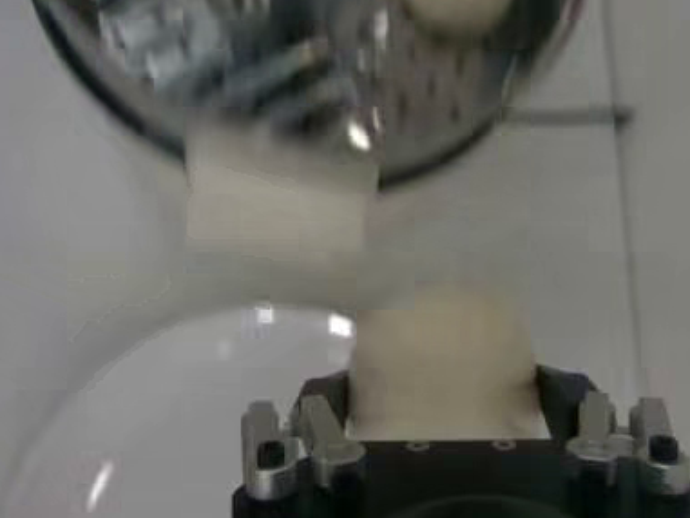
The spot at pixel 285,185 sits 27.1 centimeters from the camera.
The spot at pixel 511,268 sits 49.0 centimeters from the camera.
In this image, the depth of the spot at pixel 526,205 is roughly 50.4 centimeters.
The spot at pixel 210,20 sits 33.7 centimeters from the camera.
